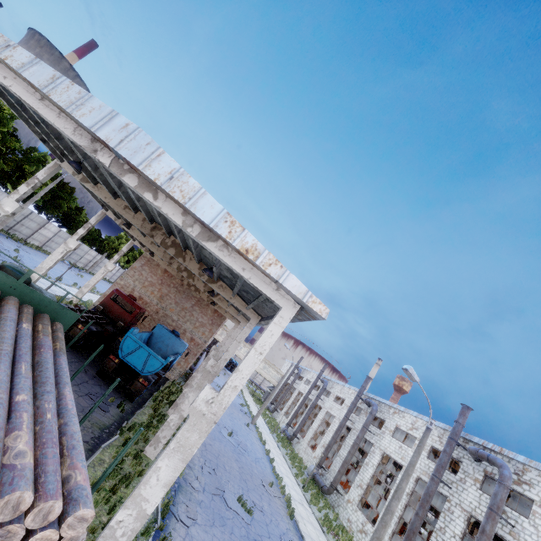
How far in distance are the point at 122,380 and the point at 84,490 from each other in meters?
13.9

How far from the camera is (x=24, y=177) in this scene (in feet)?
96.6

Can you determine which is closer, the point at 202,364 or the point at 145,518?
the point at 145,518

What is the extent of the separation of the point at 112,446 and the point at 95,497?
3125 millimetres

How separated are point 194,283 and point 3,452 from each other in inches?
668

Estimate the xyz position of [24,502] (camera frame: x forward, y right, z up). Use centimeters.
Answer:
(287, -262, -246)

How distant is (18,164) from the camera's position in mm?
29375

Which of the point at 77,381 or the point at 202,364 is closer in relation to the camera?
the point at 77,381

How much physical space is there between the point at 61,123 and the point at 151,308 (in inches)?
831

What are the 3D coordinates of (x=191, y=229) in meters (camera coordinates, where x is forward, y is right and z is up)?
(7.50, -2.19, 1.14)

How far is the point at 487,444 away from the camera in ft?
59.8

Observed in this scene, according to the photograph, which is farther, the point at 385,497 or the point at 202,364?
the point at 385,497

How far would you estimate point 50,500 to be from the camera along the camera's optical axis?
3.00m

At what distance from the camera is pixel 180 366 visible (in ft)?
84.1

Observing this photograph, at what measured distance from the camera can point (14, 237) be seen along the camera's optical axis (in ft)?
99.9

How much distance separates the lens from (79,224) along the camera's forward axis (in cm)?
4491

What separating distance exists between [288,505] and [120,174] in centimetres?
2173

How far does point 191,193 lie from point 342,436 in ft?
225

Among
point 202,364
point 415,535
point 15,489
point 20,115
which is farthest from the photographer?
point 202,364

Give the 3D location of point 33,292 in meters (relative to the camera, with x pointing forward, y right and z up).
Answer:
(6.97, -6.11, -0.58)

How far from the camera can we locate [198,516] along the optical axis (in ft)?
35.7

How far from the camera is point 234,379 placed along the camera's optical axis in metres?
6.88

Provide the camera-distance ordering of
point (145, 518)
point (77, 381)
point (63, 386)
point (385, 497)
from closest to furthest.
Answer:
1. point (63, 386)
2. point (145, 518)
3. point (77, 381)
4. point (385, 497)
